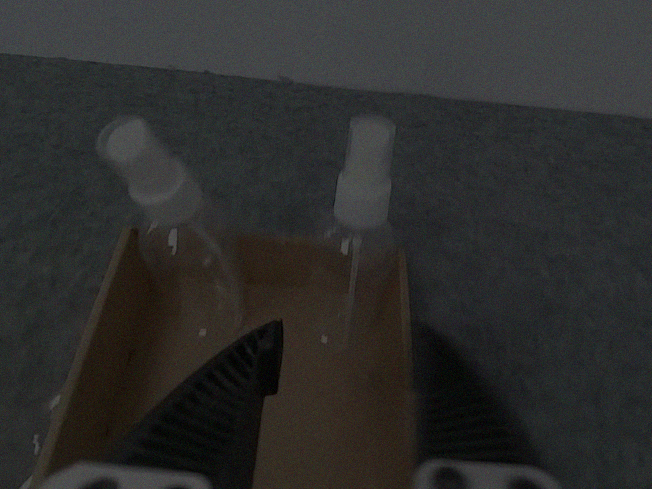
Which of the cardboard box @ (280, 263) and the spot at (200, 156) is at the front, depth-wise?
cardboard box @ (280, 263)

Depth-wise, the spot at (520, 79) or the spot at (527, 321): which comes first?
spot at (527, 321)

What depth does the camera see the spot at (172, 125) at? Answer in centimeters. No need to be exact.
45

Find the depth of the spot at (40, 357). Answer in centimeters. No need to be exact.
30

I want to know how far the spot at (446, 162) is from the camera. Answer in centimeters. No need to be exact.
44

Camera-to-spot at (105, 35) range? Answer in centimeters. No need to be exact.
46

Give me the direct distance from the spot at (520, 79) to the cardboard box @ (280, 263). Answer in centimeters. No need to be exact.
33

